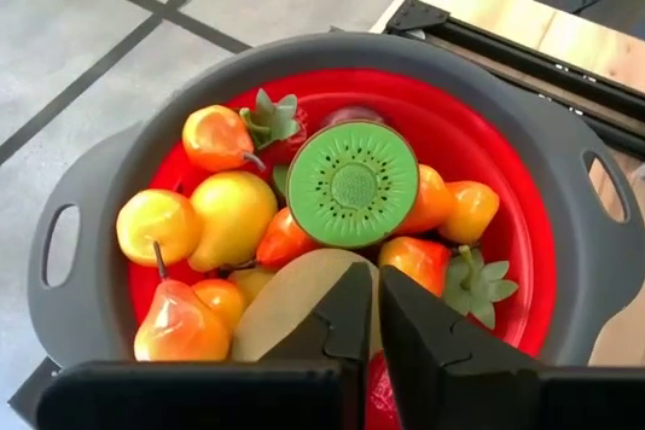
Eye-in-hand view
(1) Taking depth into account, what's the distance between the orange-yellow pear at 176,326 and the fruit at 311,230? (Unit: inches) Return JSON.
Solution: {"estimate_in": 2.3}
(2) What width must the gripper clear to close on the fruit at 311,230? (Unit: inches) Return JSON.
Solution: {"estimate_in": 2.0}
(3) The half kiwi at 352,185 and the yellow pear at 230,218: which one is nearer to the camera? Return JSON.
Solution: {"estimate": "half kiwi"}
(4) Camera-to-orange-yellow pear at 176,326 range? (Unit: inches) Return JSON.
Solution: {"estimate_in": 5.1}
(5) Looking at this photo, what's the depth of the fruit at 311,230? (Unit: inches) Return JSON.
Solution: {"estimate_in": 5.9}
